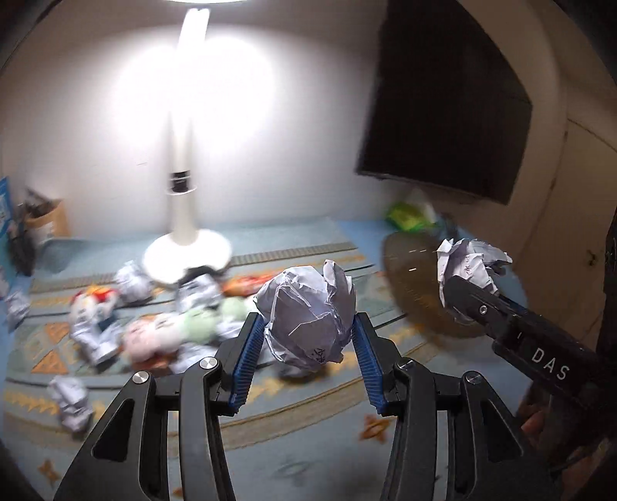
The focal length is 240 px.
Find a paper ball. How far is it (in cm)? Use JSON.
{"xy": [309, 316], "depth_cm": 10.5}
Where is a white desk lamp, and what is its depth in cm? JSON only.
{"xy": [185, 247], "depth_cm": 37.5}
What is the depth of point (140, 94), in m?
0.25
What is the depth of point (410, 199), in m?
0.62
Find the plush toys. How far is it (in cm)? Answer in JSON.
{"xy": [154, 335], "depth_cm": 20.0}
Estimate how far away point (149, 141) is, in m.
0.31
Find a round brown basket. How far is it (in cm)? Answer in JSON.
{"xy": [420, 285], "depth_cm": 40.9}
